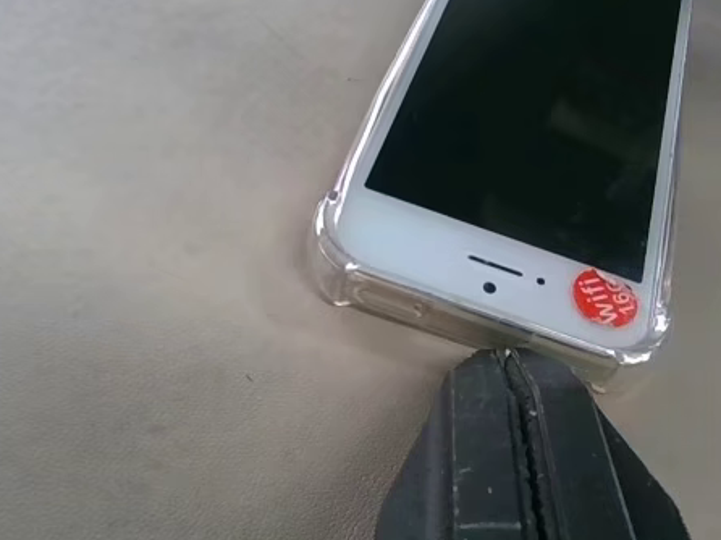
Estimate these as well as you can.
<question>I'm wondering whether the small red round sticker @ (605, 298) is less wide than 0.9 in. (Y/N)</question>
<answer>Y.</answer>
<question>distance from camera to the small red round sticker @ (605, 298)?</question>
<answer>0.106 m.</answer>
